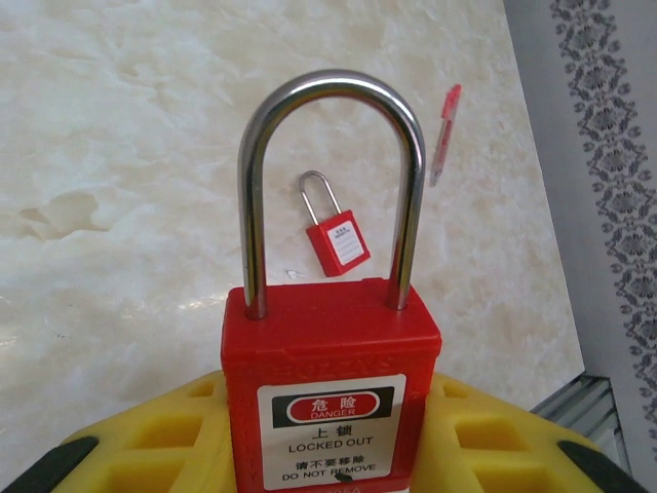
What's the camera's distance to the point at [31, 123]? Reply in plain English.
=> The distance from the camera to the point at [31, 123] is 23.8 cm.
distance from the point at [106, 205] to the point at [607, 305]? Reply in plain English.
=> The point at [106, 205] and the point at [607, 305] sit about 65.4 cm from each other.
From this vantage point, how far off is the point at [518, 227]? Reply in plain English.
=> Measured from the camera, the point at [518, 227] is 52.0 cm away.
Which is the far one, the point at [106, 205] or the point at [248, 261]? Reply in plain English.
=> From the camera's viewpoint, the farther of the point at [106, 205] and the point at [248, 261] is the point at [106, 205].
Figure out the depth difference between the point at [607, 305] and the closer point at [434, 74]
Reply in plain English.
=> Seen from the camera, the point at [607, 305] lies further off than the point at [434, 74] by about 11.6 cm.
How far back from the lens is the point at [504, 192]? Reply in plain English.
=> The picture puts the point at [504, 192] at a depth of 51.3 cm.
